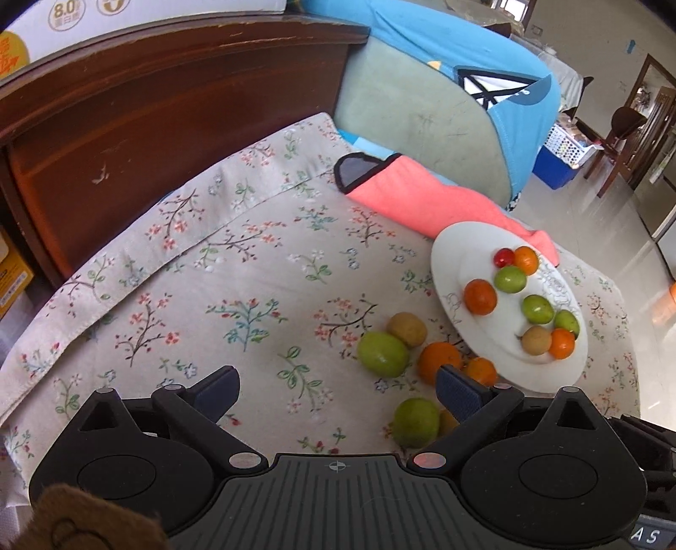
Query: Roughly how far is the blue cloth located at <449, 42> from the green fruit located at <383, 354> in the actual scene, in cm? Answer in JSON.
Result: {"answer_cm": 40.8}
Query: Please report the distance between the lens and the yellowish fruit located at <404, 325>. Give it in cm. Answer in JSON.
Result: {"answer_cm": 21.7}
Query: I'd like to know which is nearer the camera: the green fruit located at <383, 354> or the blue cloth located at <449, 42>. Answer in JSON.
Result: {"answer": "green fruit"}
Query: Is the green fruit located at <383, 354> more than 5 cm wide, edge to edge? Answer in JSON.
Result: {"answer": false}
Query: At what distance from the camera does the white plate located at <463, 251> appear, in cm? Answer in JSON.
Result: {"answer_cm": 30.4}
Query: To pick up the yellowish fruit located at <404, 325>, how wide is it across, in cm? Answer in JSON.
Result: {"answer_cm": 2.9}
